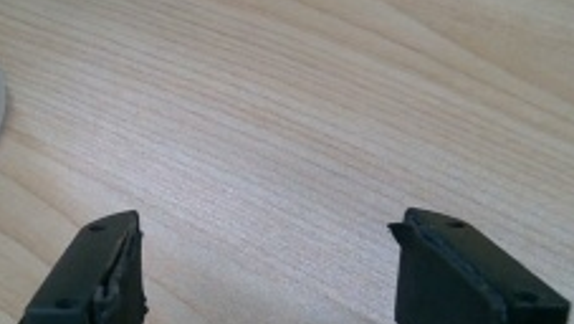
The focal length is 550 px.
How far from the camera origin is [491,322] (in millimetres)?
70

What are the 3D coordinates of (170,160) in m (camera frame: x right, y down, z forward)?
(-0.032, 0.000, 0.149)

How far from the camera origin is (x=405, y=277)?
0.313ft

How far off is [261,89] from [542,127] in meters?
0.074

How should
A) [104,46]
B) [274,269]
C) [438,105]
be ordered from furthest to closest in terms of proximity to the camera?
1. [104,46]
2. [438,105]
3. [274,269]

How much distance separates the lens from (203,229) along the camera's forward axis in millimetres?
137

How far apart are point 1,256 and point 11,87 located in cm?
6.0

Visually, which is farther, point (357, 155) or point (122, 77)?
point (122, 77)

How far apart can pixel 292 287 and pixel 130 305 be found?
50 mm

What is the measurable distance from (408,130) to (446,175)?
16mm

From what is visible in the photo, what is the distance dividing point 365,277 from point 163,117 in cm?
7.3

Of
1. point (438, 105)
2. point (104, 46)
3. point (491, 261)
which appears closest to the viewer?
point (491, 261)

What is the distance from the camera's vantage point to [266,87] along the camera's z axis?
16.2 centimetres

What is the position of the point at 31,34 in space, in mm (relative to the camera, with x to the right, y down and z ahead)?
(-86, -43, 181)

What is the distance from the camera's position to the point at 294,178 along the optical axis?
144 millimetres

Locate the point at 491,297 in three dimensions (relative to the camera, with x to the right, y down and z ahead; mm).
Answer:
(26, 17, 71)

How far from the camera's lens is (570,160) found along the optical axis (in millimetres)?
143

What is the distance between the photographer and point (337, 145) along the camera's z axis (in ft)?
0.489

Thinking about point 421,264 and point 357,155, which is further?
point 357,155

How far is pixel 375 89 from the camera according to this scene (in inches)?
6.26

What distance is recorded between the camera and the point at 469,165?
0.144m

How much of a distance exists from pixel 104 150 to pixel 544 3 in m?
0.135

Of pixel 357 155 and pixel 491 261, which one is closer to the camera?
pixel 491 261
